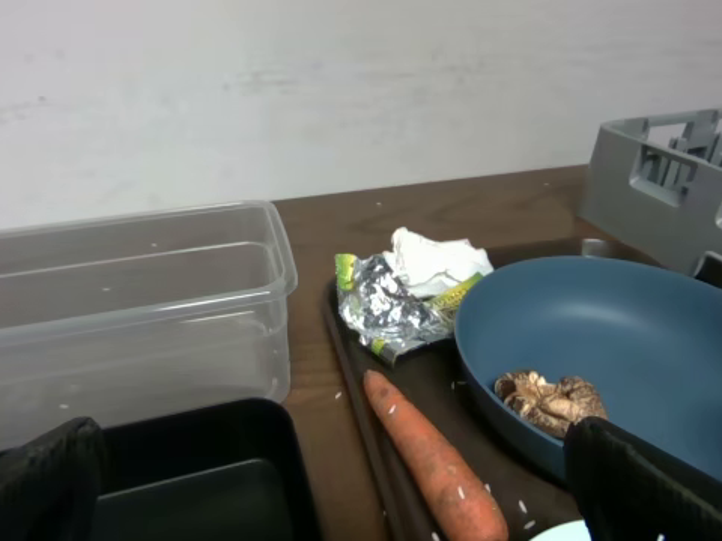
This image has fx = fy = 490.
[request] Break down the path from the hand to the black tray @ (206,481) into its three gripper-frame parts. (Unit: mm)
[reply] left 73mm / down 153mm / forward 121mm
[request] Along the approach direction, how far must the gripper still advance to reach the white tissue @ (433,265)? (Unit: mm)
[reply] 307mm
[request] What is the depth gap between the gripper fingertips and the small light-blue bowl @ (698,367), along the approach direction only? (Unit: mm)
[reply] 192mm
[request] left/right distance from the fingertips to the brown plastic serving tray @ (427,373)
(Unit: mm)
[reply] right 62mm
[request] In end-effector terms, how much left/right and up/down until the tool tip points at the carrot @ (467,513)? (Unit: mm)
[reply] right 60mm / down 126mm
[request] Lateral offset direction of the white tissue @ (433,265) relative to the TCP: left or right?
[reply] right
[request] How far to the left or right of where the gripper is pointing is the small light-blue bowl @ (698,367)? (Unit: mm)
[reply] right 241mm
